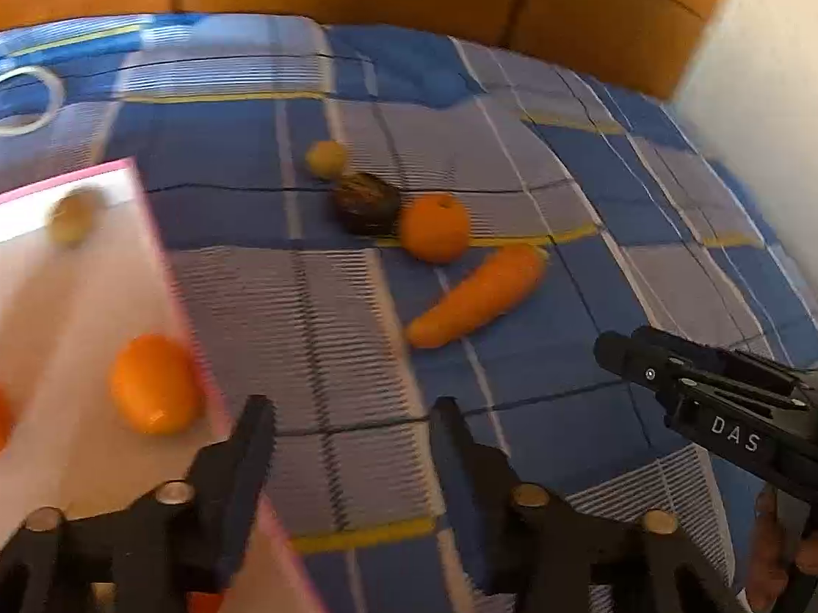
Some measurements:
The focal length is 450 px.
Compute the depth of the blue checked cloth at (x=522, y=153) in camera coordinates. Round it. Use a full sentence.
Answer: The blue checked cloth at (x=522, y=153) lies at roughly 33 cm from the camera.
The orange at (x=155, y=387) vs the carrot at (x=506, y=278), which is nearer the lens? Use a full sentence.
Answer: In the depth comparison of the orange at (x=155, y=387) and the carrot at (x=506, y=278), the closer one is the orange.
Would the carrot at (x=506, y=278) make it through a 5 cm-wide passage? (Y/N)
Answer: Y
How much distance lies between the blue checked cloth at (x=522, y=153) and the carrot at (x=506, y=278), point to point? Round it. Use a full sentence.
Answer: Taking depth into account, the blue checked cloth at (x=522, y=153) and the carrot at (x=506, y=278) are 16 cm apart.
